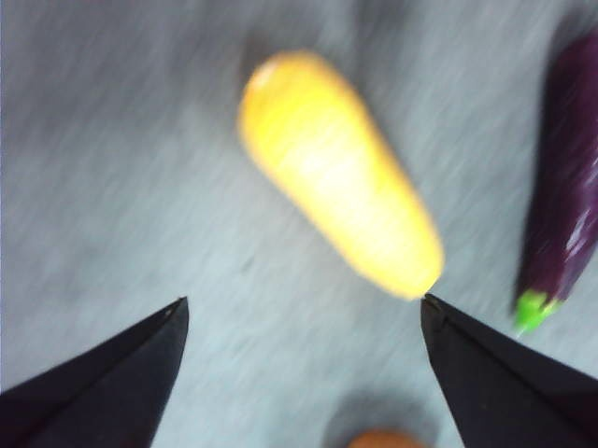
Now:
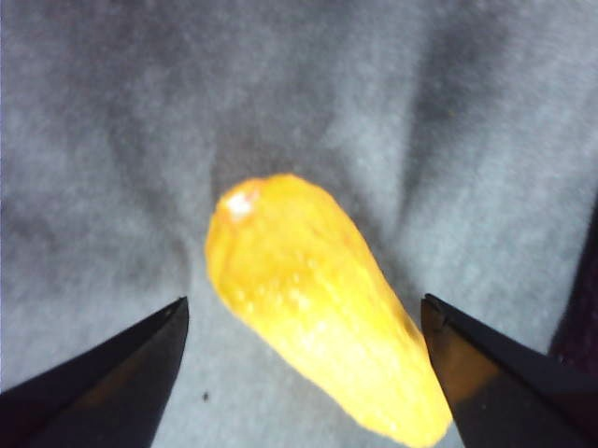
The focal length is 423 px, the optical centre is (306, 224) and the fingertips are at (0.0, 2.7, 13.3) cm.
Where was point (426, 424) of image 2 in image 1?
[419, 264]
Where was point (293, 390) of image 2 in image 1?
[315, 264]
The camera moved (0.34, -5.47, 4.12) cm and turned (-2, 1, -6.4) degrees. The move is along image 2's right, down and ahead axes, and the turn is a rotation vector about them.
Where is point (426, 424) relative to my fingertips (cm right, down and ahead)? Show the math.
Match in image 1: (419, 264)
Lens distortion: small
Without the rotation = (419, 264) rotated by (2, -1, 6.4) degrees = (407, 261)
Parallax in y = 261 − 424 = -163 px
Pixels from centre = 261 − 224 = 37 px
Depth = (focal length × move down − pixels from centre × move ahead) / parallax = (423 × (-5.47) − 37 × 4.12) / (-163) = (-2313.81 − 152.44) / (-163) = -2466.25 / (-163) = 15.1 cm
Right of the camera = (x − centre x) × depth / focal length = (426 − 306) × 15.1 / 423 = 4.3 cm
Down from the camera = (y − centre y) × depth / focal length = (424 − 224) × 15.1 / 423 = 7.1 cm
From the fingertips = (right, down, depth) − fingertips = (4.3, 7.1, 15.1) − (0.0, 2.7, 13.3) = (4.3, 4.4, 1.8) cm
Between the fingers? no
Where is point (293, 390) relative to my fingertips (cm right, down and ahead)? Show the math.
Match in image 1: (315, 264)
Lens distortion: small
Without the rotation = (315, 264) rotated by (2, -1, 6.4) degrees = (304, 250)
Parallax in y = 250 − 390 = -140 px
Pixels from centre = 250 − 224 = 26 px
Depth = (focal length × move down − pixels from centre × move ahead) / parallax = (423 × (-5.47) − 26 × 4.12) / (-140) = (-2313.81 − 107.12) / (-140) = -2420.93 / (-140) = 17.3 cm
Right of the camera = (x − centre x) × depth / focal length = (293 − 306) × 17.3 / 423 = -0.5 cm
Down from the camera = (y − centre y) × depth / focal length = (390 − 224) × 17.3 / 423 = 6.8 cm
From the fingertips = (right, down, depth) − fingertips = (-0.5, 6.8, 17.3) − (0.0, 2.7, 13.3) = (-0.5, 4.1, 4.0) cm
Between the fingers? no
